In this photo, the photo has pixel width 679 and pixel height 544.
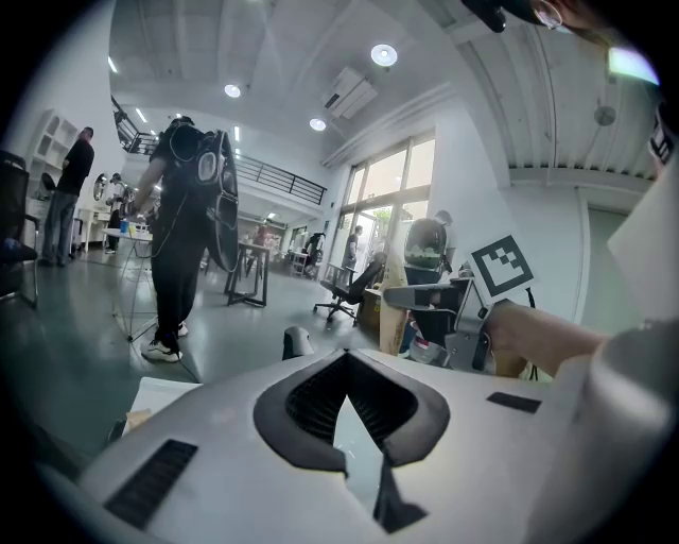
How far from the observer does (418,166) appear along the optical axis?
3.139 m

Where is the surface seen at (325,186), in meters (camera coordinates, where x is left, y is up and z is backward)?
(0.718, 3.417, -6.056)

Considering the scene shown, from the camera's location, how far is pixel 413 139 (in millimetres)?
3267

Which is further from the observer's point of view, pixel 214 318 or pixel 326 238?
pixel 326 238

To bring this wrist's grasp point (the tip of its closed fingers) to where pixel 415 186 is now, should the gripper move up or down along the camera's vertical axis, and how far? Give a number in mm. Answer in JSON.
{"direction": "up", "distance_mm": 1922}

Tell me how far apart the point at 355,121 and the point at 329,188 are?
8.713 ft

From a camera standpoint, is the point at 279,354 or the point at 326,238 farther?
the point at 326,238

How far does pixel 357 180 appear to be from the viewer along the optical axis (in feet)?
16.815

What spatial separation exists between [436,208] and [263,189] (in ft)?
17.189

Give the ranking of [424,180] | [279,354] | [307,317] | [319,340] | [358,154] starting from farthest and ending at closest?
[358,154] > [424,180] > [307,317] > [319,340] > [279,354]

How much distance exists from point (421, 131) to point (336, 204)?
11.194 ft

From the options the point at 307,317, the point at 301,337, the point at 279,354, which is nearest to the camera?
the point at 301,337

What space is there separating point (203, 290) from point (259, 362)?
1.520 meters

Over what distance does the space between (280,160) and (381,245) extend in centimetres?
480.4

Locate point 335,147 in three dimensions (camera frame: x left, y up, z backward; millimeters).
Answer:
(264, 4602, -5112)

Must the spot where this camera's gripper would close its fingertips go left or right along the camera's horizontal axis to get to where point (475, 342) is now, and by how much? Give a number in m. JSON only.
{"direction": "right", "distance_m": 0.142}

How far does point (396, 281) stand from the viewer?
0.792 feet

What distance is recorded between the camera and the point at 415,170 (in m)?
3.202

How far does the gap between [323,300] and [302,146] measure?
5899 mm

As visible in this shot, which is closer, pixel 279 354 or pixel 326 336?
pixel 279 354

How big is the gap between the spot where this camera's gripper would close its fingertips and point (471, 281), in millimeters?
139

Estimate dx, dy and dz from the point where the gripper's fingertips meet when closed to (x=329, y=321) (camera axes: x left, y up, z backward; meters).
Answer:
(0.183, -0.613, -1.923)

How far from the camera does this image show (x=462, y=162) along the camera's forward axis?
1996 millimetres

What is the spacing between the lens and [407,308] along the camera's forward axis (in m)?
0.225

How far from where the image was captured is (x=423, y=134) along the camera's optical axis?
9.861ft

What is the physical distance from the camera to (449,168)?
2.192m

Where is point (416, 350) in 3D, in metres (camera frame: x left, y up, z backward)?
(-0.758, -0.822, -1.469)
